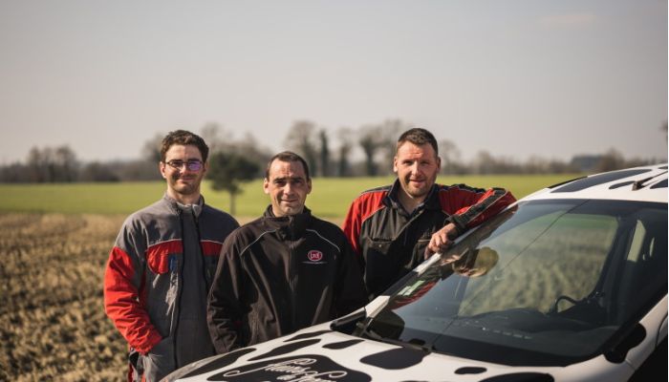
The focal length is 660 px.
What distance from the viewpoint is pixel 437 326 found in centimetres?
287

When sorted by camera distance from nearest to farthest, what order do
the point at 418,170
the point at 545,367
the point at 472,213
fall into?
the point at 545,367 → the point at 472,213 → the point at 418,170

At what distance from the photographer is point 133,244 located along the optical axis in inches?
163

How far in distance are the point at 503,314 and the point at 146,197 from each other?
6570 centimetres

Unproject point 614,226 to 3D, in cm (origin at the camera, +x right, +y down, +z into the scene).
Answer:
(145, 19, 343)

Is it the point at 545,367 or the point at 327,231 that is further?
the point at 327,231

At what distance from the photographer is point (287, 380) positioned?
2.42 meters

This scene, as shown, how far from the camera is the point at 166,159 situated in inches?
171

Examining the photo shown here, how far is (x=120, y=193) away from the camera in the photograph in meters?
67.3

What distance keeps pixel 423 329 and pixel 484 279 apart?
540mm

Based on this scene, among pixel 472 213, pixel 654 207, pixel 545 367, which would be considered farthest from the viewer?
pixel 472 213

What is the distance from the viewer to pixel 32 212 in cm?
4909

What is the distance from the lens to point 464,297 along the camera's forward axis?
312 centimetres

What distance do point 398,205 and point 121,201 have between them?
59503mm

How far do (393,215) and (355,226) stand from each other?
0.32m

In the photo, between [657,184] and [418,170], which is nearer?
[657,184]

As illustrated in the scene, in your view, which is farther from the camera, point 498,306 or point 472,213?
point 472,213

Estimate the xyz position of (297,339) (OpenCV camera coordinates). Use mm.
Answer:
(-168, 680, 3016)

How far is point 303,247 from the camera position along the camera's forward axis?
12.5 ft

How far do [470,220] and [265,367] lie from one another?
1582 millimetres

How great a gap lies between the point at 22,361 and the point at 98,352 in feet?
2.92

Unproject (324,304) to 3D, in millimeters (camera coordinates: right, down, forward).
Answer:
(-57, 647, 3768)

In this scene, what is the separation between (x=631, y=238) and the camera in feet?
11.0
